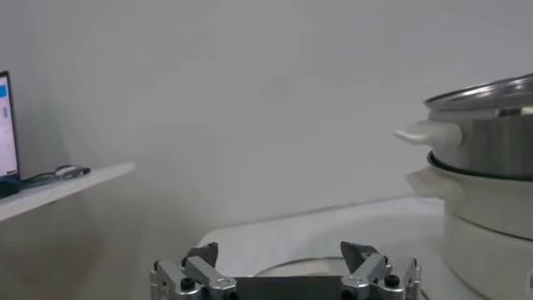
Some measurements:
| real length of the cream oblong handle at (439, 134) (centimeters) | 7.2 |
| the cream oblong handle at (439, 134) distance from viewpoint (centimeters) | 31.3 |
